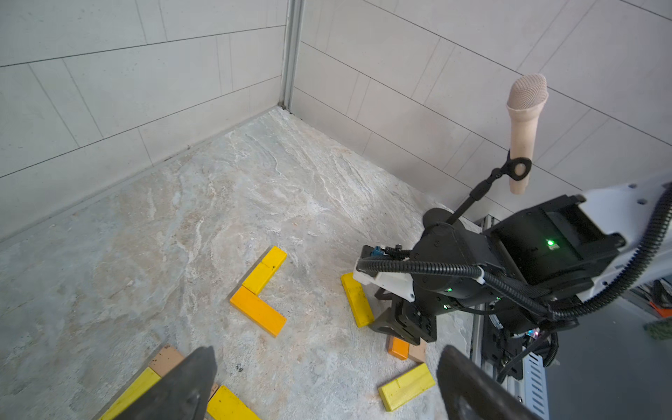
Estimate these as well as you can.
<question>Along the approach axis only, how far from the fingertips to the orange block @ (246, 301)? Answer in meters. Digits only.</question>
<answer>0.21</answer>
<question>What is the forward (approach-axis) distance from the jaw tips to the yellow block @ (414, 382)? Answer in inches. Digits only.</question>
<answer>6</answer>
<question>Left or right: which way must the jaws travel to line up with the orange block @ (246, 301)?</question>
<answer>left</answer>
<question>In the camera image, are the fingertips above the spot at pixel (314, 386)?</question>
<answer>yes</answer>
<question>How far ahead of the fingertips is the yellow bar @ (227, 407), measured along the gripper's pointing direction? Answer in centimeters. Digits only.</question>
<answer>10</answer>
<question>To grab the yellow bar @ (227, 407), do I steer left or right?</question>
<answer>left</answer>
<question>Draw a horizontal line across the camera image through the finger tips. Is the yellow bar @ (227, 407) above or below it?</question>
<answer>below</answer>
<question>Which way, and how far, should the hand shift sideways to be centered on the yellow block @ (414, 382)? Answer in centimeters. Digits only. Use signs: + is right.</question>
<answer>13</answer>
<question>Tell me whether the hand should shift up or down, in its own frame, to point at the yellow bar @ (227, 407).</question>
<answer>down</answer>
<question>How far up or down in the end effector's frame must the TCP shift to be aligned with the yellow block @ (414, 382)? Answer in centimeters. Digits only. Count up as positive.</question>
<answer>-28</answer>
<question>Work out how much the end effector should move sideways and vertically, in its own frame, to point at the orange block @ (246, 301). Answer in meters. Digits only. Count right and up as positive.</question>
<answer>-0.12, -0.18</answer>
